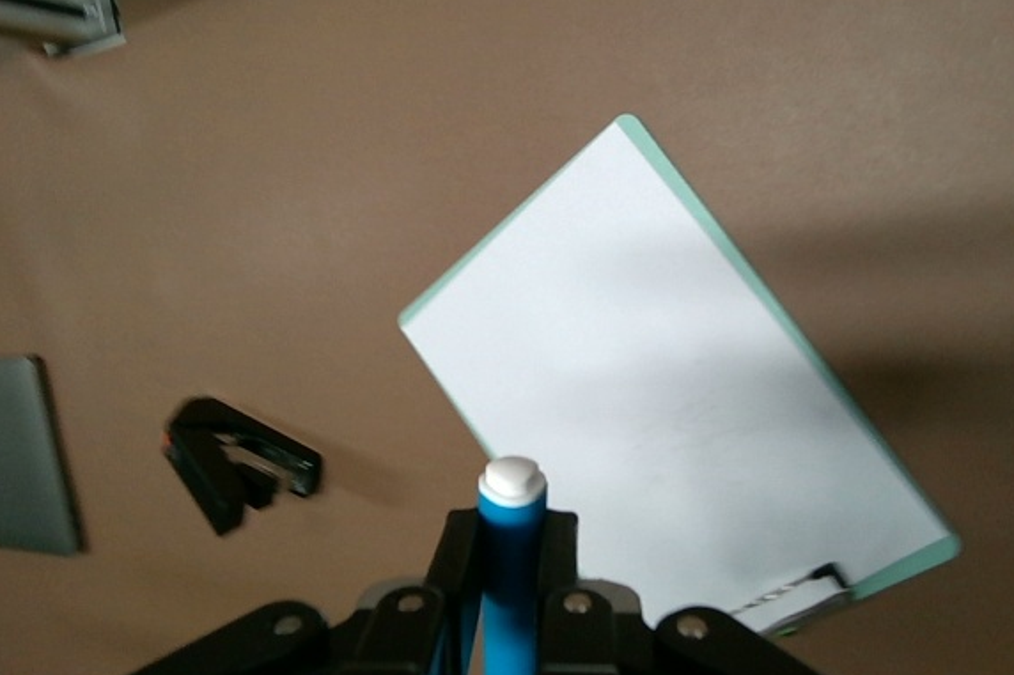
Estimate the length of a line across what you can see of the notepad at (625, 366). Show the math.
Actual size ≈ 30.2 cm
Endpoints: (510, 217), (812, 610)
Size in the image = √((812 − 510)² + (610 − 217)²) = 496 px
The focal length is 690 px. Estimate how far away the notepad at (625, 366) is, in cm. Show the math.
Distance from the camera = focal length × actual size ÷ size in the image = 690 × 30.2 ÷ 496 = 42.0 cm
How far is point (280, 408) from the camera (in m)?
0.56
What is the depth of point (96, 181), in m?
0.60
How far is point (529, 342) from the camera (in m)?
0.45
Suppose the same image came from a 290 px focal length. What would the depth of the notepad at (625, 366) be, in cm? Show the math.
Distance from the camera = focal length × actual size ÷ size in the image = 290 × 30.2 ÷ 496 = 17.7 cm
